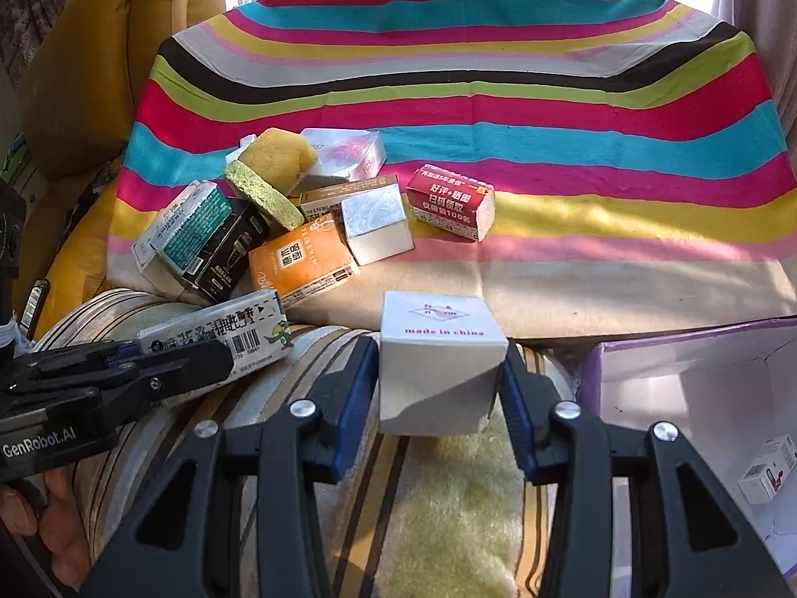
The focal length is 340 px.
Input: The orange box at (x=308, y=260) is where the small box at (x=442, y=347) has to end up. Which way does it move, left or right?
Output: left
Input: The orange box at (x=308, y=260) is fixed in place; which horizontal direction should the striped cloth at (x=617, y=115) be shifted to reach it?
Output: left
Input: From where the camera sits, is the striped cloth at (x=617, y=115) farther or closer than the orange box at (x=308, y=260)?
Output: farther
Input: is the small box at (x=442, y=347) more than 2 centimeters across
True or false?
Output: true
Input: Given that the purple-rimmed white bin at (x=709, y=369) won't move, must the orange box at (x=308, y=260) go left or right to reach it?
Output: right
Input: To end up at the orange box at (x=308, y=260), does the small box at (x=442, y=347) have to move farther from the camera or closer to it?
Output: farther
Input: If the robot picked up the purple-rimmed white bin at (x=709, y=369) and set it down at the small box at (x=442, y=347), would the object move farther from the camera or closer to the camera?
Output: closer
